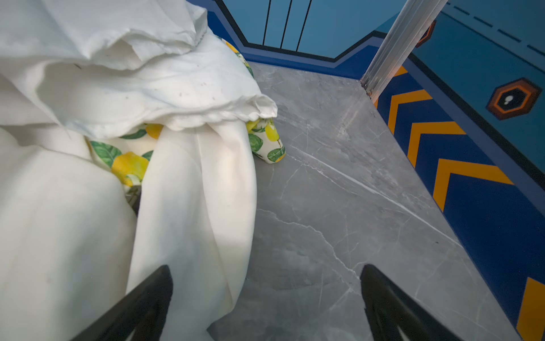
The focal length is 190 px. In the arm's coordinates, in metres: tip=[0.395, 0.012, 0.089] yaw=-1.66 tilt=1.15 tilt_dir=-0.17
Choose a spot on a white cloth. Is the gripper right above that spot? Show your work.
White cloth: at (88, 88)
Going straight down, the gripper lands at: (246, 295)
Error right in the image ~ -0.098 m
Error up in the image ~ 0.072 m
Image right, in the arm's axes = (cos(yaw), sin(yaw)) = (cos(-1.66), sin(-1.66)) = (-0.089, -0.996)
Image up, in the arm's axes = (-sin(yaw), cos(yaw)) = (0.996, -0.089)
Move = error right * image right + error up * image up = -0.098 * (-0.089, -0.996) + 0.072 * (0.996, -0.089) = (0.080, 0.091) m
Goal = tip + move = (0.395, 0.012) + (0.080, 0.091) = (0.475, 0.103) m
Length of the move = sqrt(0.080**2 + 0.091**2) = 0.121 m
Lined up (within 0.02 m)? 0.121 >= 0.02, so no
